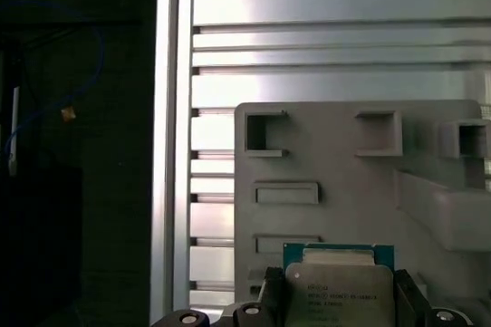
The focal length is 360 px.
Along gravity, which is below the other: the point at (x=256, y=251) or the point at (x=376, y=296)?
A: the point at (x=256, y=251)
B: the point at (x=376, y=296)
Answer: A
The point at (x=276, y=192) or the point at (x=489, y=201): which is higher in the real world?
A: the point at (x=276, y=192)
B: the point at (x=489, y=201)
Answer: B
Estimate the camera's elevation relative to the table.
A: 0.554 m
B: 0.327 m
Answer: B
